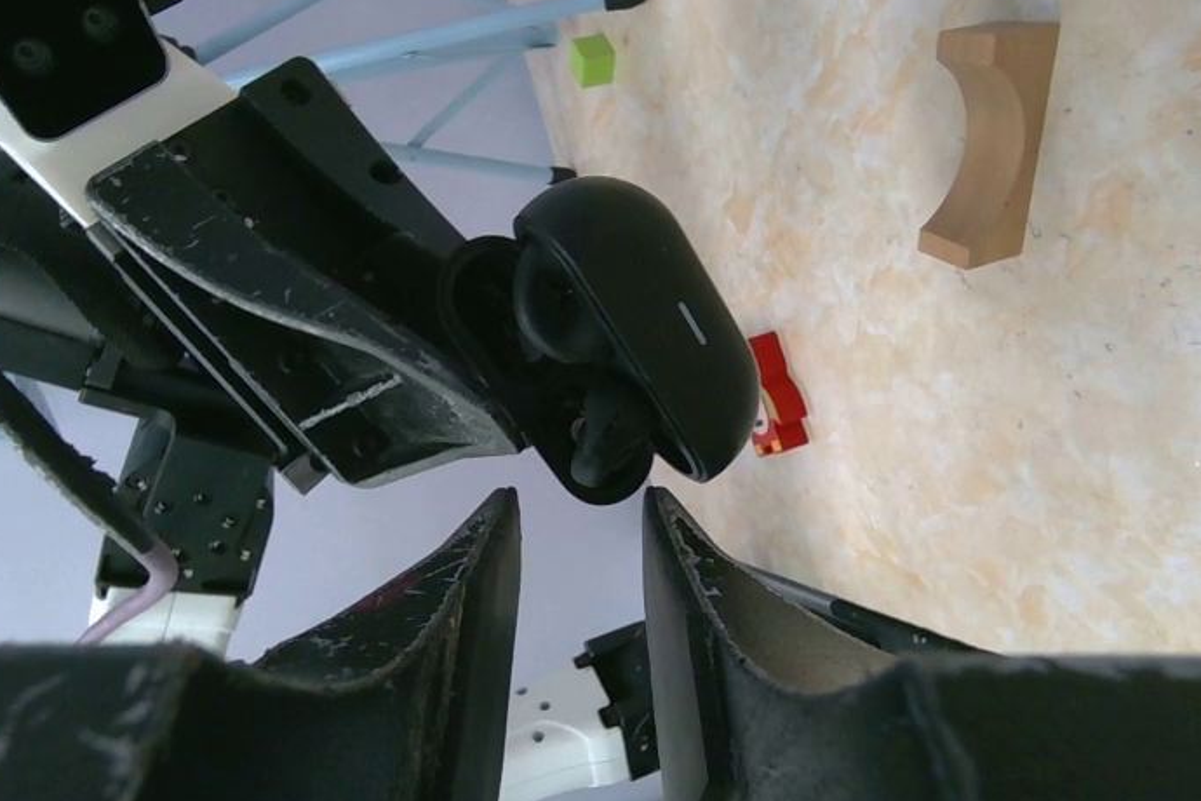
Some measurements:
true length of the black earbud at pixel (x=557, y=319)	0.8 in.
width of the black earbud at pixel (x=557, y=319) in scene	0.5 in.
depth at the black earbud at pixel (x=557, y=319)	5.5 in.
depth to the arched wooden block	8.9 in.
